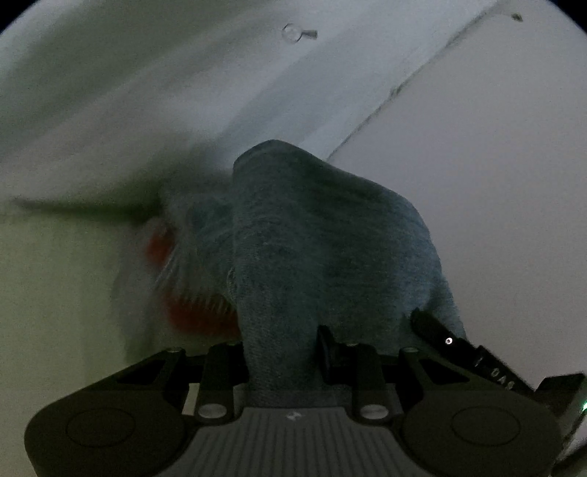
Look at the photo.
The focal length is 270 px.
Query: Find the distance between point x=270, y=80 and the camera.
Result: 0.327 m
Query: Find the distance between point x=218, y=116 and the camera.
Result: 0.341 m
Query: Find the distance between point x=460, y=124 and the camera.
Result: 0.348 m
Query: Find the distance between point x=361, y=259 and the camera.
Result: 0.141 m
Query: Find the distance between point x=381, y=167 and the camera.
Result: 0.439 m
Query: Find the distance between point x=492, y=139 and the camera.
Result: 0.311 m
